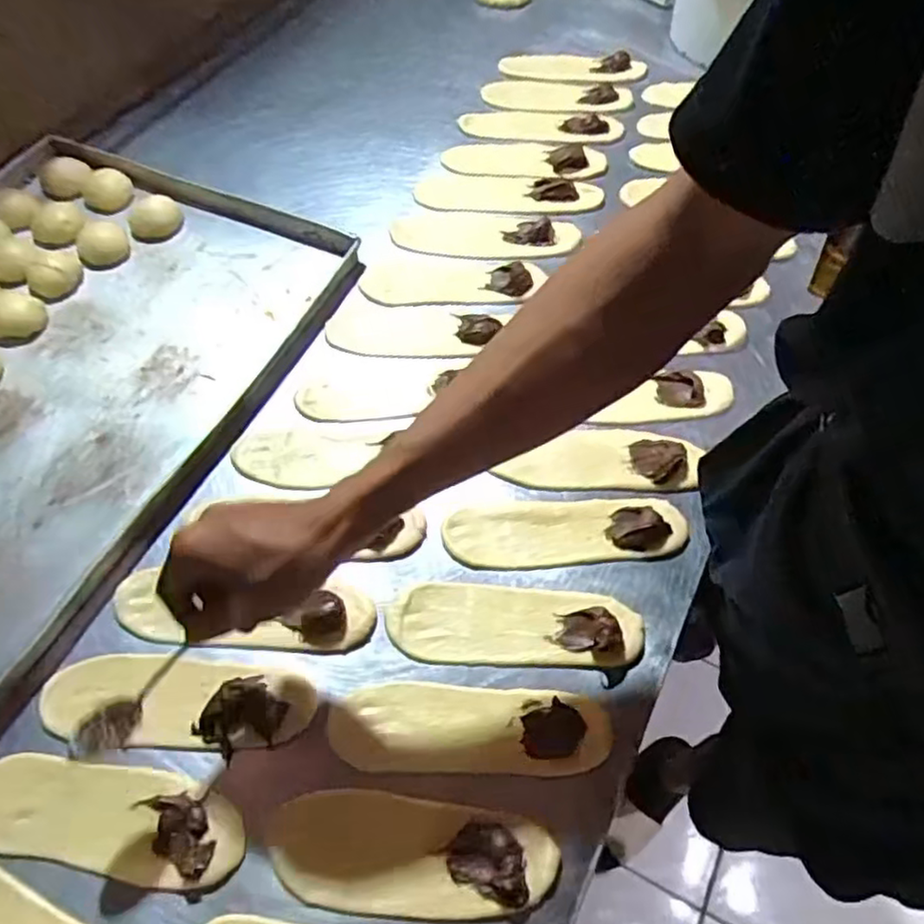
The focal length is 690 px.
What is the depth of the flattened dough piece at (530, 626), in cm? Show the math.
Opposite edges: (385, 621), (644, 629)
Real size ≈ 20.7 cm
Size in pixels = sqrt((644 - 385)^2 + (629 - 621)^2) = 259 px
Distance from the camera = focal length * real size / size in pixels = 690 * 20.7 / 259 = 55.1 cm
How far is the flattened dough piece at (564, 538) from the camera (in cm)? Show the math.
Opposite edges: (441, 538), (688, 532)
Real size ≈ 21.3 cm
Size in pixels = sqrt((688 - 441)^2 + (538 - 532)^2) = 247 px
Distance from the camera = focal length * real size / size in pixels = 690 * 21.3 / 247 = 59.5 cm
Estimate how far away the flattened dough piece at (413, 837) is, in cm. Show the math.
Opposite edges: (267, 835), (555, 883)
Real size ≈ 19.7 cm
Size in pixels = sqrt((555 - 267)^2 + (883 - 835)^2) = 292 px
Distance from the camera = focal length * real size / size in pixels = 690 * 19.7 / 292 = 46.6 cm
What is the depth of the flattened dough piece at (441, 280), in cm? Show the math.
Opposite edges: (359, 279), (546, 279)
Real size ≈ 20.5 cm
Size in pixels = 546 - 359 = 187 px
Distance from the camera = focal length * real size / size in pixels = 690 * 20.5 / 187 = 75.6 cm
